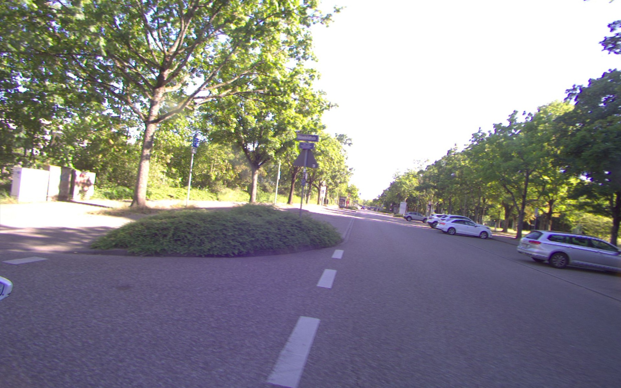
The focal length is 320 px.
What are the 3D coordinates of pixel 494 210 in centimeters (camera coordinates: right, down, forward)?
(3687, 150, 6451)

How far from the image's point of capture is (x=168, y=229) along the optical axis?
687cm

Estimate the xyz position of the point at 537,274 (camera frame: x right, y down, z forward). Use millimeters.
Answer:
(7978, 2432, 11284)

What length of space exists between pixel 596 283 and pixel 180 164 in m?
22.1

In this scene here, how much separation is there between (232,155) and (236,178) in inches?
161

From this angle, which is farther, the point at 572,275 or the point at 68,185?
the point at 572,275

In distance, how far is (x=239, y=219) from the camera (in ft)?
26.3

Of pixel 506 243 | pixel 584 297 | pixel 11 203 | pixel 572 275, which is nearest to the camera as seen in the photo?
pixel 584 297

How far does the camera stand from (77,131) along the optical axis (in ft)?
39.3

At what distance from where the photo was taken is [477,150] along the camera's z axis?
2791 cm

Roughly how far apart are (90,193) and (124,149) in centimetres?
267

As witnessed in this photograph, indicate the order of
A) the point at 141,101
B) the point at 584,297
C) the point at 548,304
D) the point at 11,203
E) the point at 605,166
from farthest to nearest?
the point at 141,101 > the point at 605,166 > the point at 11,203 > the point at 584,297 > the point at 548,304

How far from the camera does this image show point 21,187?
949cm

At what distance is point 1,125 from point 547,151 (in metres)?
30.2

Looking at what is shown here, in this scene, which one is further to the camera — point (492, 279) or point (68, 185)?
point (68, 185)

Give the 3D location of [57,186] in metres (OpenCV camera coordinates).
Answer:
(-8.42, -0.51, 10.55)

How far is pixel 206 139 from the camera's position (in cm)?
2495

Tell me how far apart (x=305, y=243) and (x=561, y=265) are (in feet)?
37.2

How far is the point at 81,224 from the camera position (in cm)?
792

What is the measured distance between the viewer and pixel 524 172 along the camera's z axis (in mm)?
25794

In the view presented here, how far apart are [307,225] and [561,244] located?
1105 centimetres

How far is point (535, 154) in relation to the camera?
74.7ft
